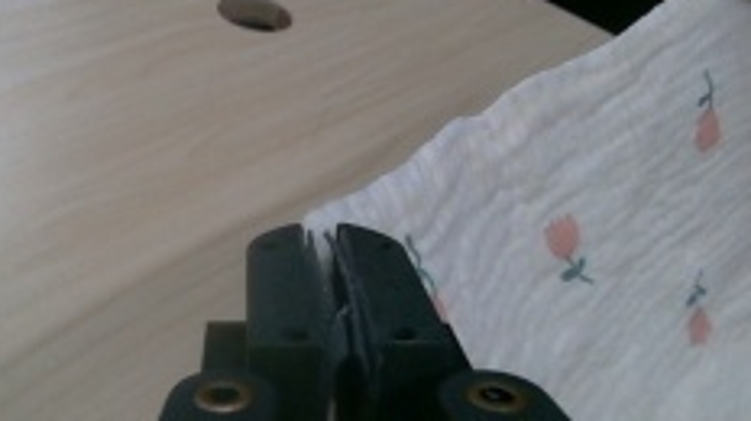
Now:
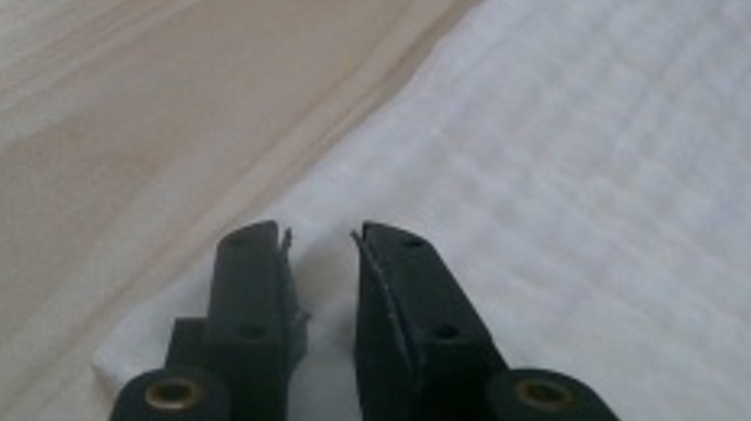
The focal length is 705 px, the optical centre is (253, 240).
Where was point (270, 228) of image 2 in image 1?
on the gripper
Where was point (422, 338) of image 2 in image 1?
on the gripper
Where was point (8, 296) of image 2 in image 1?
out of view
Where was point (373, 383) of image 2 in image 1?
on the gripper
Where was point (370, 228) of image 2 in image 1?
on the gripper
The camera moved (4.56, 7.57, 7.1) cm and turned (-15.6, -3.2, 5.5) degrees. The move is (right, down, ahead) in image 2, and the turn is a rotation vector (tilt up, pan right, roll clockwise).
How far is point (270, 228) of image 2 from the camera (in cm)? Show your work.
Same point in image 1: it moves with the camera, so can't triangulate
Depth ≈ 9.9 cm
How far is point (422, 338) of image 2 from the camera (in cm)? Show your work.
Same point in image 1: it moves with the camera, so can't triangulate
Depth ≈ 7.4 cm
